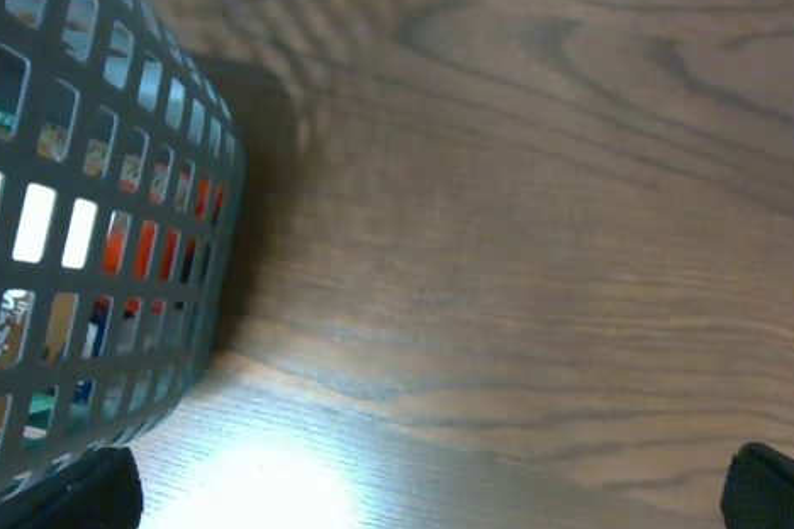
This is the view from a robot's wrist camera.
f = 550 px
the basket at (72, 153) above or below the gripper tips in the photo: above
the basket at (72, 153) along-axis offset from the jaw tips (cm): 12.2
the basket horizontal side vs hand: left
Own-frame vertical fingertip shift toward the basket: up
